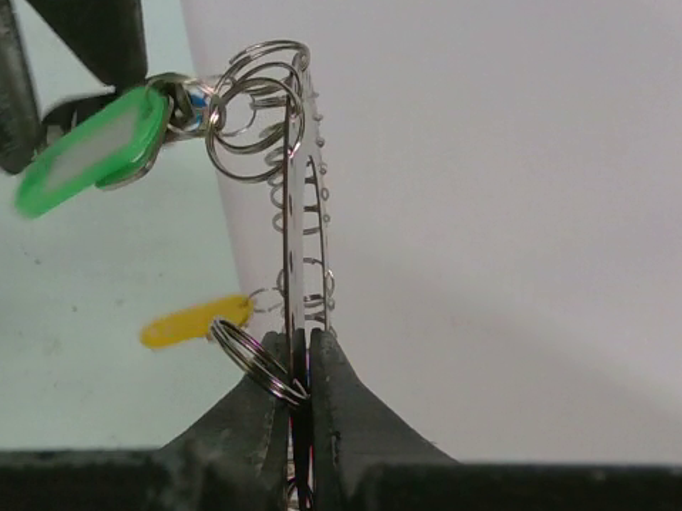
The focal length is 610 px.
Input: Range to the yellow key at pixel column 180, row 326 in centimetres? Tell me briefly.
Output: The depth is 57.8 cm.
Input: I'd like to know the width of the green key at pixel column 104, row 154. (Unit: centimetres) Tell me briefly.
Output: Best guess: 1.6 cm.
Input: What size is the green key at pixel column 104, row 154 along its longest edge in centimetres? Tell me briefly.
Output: About 4.4 cm, I think.
